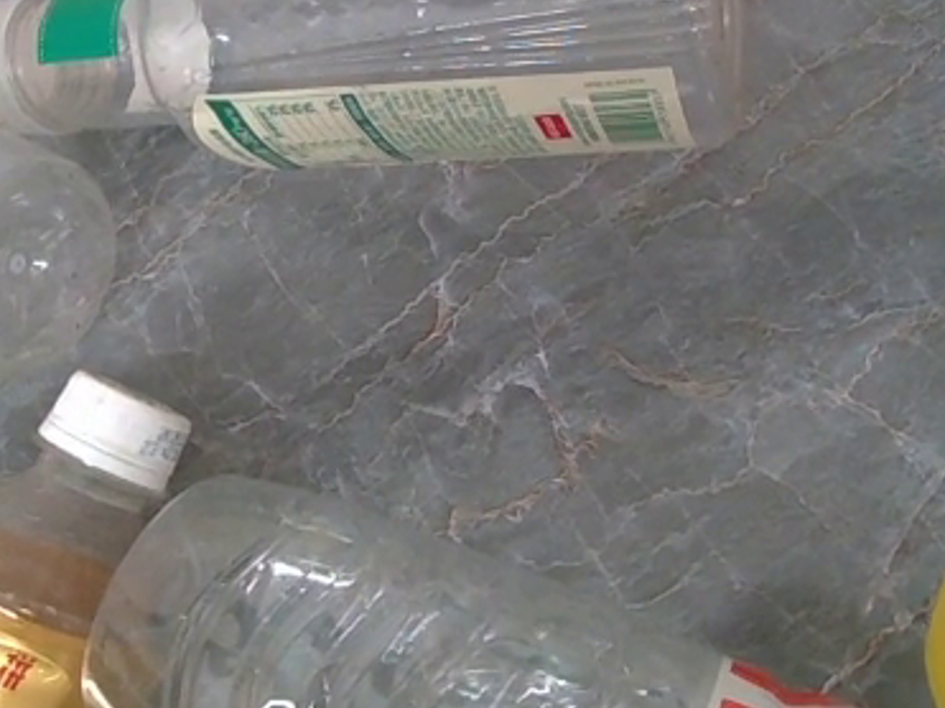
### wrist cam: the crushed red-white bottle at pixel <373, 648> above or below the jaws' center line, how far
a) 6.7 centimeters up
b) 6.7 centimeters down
b

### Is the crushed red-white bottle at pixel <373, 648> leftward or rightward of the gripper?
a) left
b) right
a

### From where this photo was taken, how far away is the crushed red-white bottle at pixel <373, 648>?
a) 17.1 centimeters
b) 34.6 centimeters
a

